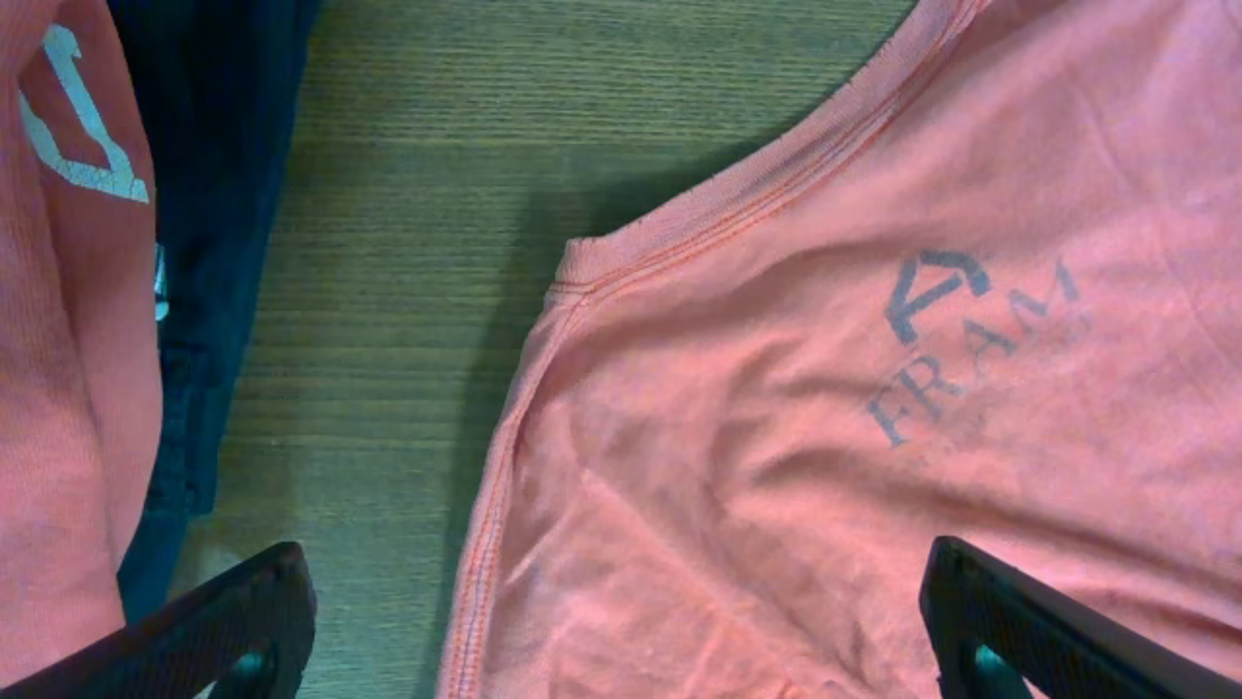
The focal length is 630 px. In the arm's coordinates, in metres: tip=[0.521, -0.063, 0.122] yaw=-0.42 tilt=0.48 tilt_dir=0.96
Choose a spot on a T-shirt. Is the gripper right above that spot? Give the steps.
T-shirt: pixel (895, 350)
Where the gripper would land: (584, 452)
Error right in the image ≈ 0.115 m
Error up in the image ≈ 0.037 m
Image right, in the arm's axes = (cos(yaw), sin(yaw)) = (cos(-0.42), sin(-0.42)) = (0.913, -0.408)
Image up, in the arm's axes = (-sin(yaw), cos(yaw)) = (0.408, 0.913)
Move = error right × image right + error up × image up = 0.115 × (0.913, -0.408) + 0.037 × (0.408, 0.913) = (0.120, -0.013) m
Target = tip + move = (0.521, -0.063) + (0.120, -0.013) = (0.641, -0.076) m
Distance to move = √(0.120² + (-0.013)²) = 0.121 m
Lined up (within 0.02 m)? 0.121 ≥ 0.02, so no
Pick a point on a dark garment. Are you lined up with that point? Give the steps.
Dark garment: pixel (214, 49)
Where the gripper would land: (584, 452)
Error right in the image ≈ -0.104 m
Error up in the image ≈ 0.116 m
Image right, in the arm's axes = (cos(yaw), sin(yaw)) = (cos(-0.42), sin(-0.42)) = (0.913, -0.408)
Image up, in the arm's axes = (-sin(yaw), cos(yaw)) = (0.408, 0.913)
Move = error right × image right + error up × image up = -0.104 × (0.913, -0.408) + 0.116 × (0.408, 0.913) = (-0.048, 0.148) m
Target = tip + move = (0.521, -0.063) + (-0.048, 0.148) = (0.473, 0.085) m
Distance to move = √((-0.048)² + 0.148²) = 0.156 m
Lined up (within 0.02 m)? 0.156 ≥ 0.02, so no
